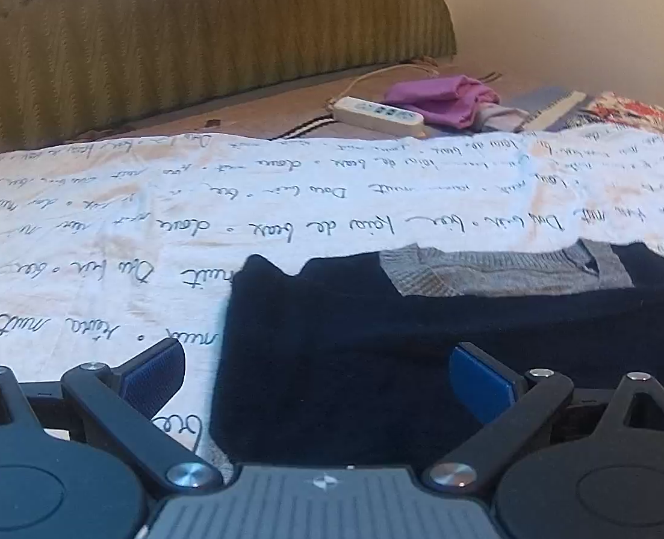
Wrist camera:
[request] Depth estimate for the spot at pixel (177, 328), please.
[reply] 26.0 centimeters
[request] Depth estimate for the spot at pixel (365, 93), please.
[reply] 102.8 centimeters
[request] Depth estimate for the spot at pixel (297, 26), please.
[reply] 107.1 centimeters
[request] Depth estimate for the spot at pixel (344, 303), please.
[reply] 27.3 centimeters
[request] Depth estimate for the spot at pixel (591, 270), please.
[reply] 31.2 centimeters
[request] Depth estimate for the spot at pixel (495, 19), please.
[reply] 168.4 centimeters
